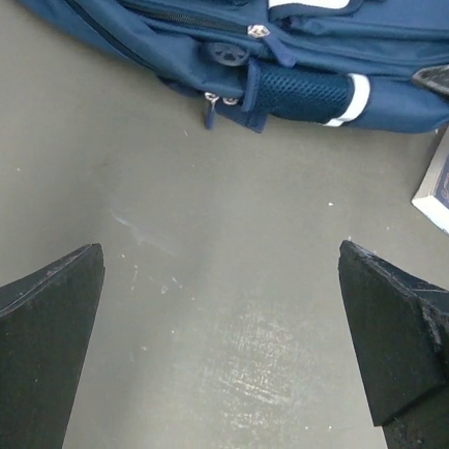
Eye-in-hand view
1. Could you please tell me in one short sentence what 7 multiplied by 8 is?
Seven multiplied by eight is 56.
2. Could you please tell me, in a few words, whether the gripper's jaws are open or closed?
Wide open
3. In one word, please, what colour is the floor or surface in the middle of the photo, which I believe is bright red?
Grey
4. how far from the student bag located at (315, 25) are the gripper tips right now
Report lengths in millimeters.
233
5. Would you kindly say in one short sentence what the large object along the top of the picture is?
It is a blue bag with zips and a mesh side pocket.
